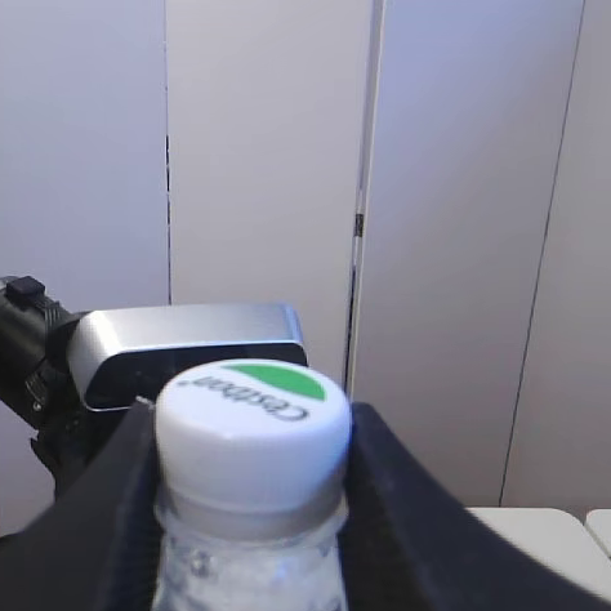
- the white cap @ (253, 431) physical width: 29 mm
- the white cap @ (253, 431) range from camera: 94 mm
